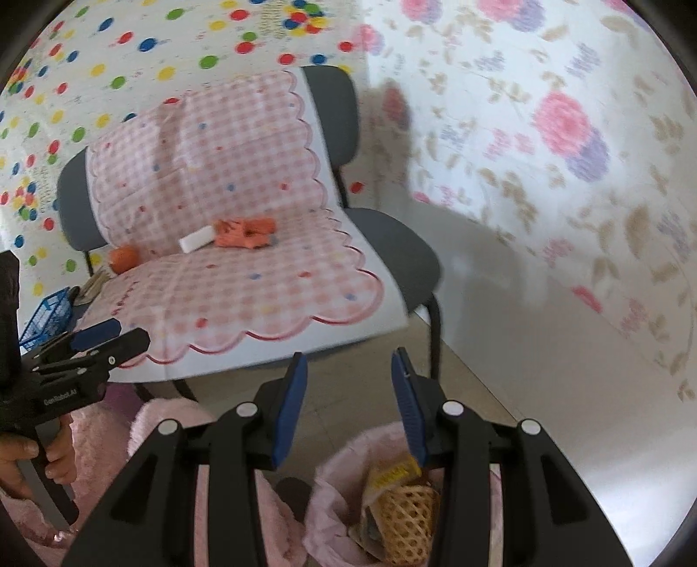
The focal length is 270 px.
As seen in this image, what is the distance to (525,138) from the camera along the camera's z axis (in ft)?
1.078

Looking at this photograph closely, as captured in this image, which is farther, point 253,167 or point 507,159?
point 253,167

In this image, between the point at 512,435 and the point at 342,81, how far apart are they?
0.641 m

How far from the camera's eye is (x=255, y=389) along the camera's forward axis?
2.400ft

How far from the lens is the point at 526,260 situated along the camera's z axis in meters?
0.434

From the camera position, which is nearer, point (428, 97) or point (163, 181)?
point (163, 181)

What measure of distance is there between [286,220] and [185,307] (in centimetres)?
30.0

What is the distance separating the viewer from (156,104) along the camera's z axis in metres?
0.435

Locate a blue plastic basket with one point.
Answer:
(46, 314)

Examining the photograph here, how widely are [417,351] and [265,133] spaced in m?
0.720

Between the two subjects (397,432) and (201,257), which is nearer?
(397,432)

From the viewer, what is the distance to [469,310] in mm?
652

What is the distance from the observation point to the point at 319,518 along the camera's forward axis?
0.253m

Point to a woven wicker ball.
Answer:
(407,524)

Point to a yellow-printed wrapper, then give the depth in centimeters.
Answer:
[392,471], 34.0 centimeters

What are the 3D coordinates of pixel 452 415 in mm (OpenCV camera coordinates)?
(31, 35, 69)

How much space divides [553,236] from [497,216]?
135 millimetres

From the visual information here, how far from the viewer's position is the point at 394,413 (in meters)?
0.648

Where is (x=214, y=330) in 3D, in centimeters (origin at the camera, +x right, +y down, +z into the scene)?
(-15.2, 4.1, 28.0)

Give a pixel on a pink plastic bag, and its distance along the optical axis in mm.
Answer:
(344, 462), 329 mm

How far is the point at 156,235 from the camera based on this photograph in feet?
1.605
